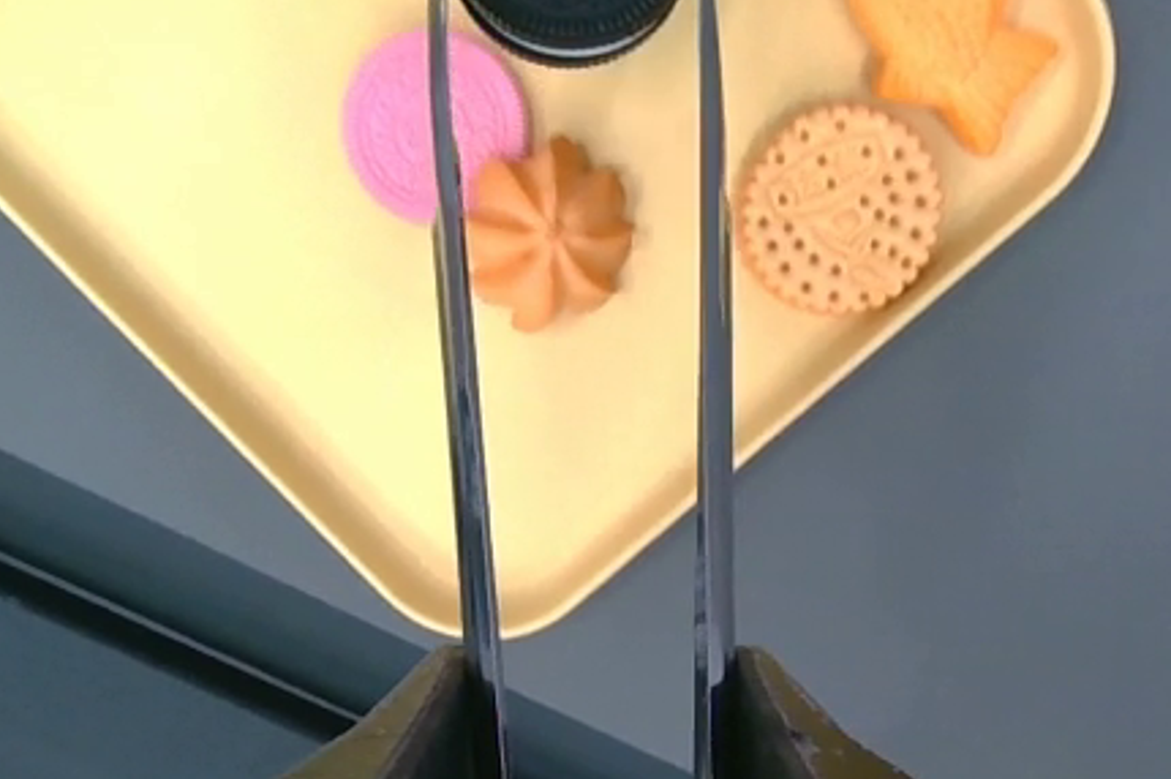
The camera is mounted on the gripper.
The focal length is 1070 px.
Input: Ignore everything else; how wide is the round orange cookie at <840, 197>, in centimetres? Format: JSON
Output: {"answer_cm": 4.7}
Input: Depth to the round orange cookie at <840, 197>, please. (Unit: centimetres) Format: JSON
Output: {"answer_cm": 24.6}
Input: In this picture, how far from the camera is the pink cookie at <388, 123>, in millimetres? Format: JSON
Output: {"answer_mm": 253}
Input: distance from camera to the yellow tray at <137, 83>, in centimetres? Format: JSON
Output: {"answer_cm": 25.8}
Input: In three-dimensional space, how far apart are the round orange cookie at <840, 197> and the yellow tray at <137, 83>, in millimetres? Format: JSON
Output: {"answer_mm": 172}
